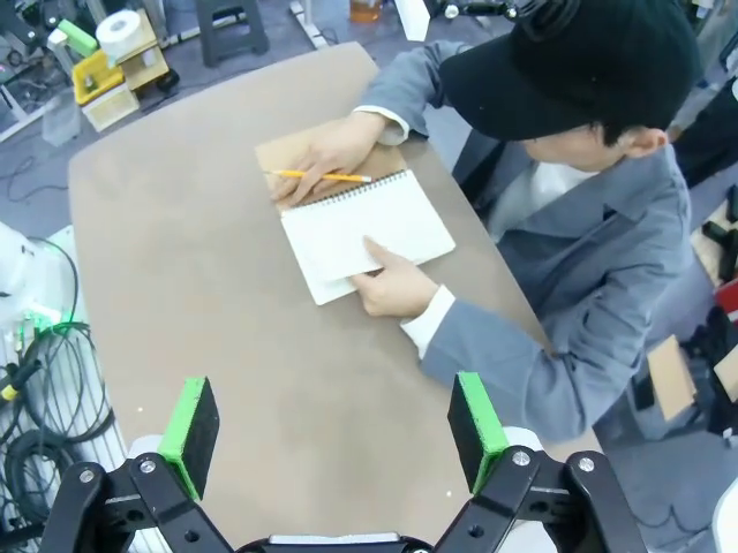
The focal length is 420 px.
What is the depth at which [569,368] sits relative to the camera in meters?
0.469

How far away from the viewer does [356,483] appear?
0.482 metres

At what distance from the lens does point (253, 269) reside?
56.2cm

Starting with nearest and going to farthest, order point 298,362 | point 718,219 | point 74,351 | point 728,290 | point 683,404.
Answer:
point 298,362, point 74,351, point 683,404, point 728,290, point 718,219

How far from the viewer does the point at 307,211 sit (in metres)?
0.590

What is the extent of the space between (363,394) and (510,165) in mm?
411

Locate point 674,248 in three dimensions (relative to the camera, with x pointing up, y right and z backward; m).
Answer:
(0.044, 0.359, -0.403)

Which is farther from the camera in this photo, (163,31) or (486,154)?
(163,31)

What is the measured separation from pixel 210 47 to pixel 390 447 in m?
2.024

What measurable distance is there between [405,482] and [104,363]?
1.453ft

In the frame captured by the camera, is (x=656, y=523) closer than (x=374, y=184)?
No

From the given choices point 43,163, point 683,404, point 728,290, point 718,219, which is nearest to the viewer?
point 683,404

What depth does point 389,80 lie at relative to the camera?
60.3cm

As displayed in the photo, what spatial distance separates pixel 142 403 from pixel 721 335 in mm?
1578

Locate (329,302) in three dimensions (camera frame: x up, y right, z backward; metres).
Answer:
(-0.022, -0.054, -0.553)

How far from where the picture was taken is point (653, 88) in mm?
227

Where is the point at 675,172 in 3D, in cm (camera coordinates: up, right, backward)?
(13.8, 37.3, -40.3)

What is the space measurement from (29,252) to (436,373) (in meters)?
0.676

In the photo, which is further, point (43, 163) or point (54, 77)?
point (54, 77)

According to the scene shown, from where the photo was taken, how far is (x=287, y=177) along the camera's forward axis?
571 mm

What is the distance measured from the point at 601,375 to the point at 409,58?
1.848ft

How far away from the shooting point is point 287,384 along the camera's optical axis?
0.516m

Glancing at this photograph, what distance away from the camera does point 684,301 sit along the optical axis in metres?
1.562
